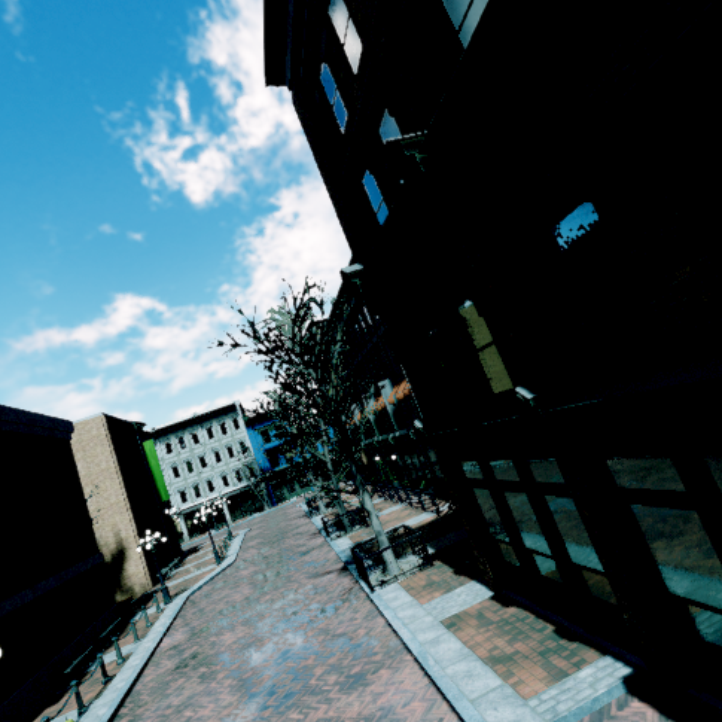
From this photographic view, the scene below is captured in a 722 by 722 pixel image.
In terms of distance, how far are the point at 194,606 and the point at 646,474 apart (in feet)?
70.7

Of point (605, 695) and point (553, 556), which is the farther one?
point (553, 556)

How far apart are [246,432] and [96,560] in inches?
1406

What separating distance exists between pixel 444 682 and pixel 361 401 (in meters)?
28.8

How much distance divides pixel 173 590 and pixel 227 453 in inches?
1235

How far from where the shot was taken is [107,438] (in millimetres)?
31715

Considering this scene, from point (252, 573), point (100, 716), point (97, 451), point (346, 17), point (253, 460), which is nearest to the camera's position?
point (346, 17)

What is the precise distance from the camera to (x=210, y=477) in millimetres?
56762

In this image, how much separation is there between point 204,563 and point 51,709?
18285mm

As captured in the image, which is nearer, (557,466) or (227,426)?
(557,466)

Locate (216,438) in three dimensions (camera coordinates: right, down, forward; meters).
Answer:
(-17.65, 9.39, 57.72)

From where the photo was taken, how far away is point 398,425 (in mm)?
26799

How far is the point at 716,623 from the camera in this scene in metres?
5.67

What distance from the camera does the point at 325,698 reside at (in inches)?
375

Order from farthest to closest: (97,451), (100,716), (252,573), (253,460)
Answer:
(253,460), (97,451), (252,573), (100,716)

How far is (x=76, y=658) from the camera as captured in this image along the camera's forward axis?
17.2 m

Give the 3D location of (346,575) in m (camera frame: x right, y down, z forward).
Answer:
(-0.57, 7.81, 17.52)

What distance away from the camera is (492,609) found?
34.1 feet

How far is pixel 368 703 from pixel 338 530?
17.0m

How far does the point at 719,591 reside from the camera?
5392 mm

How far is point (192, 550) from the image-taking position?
43.4 m

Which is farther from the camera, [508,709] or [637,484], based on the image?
[508,709]

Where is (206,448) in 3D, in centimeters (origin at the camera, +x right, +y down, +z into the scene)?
(-1873, 1055, 5716)
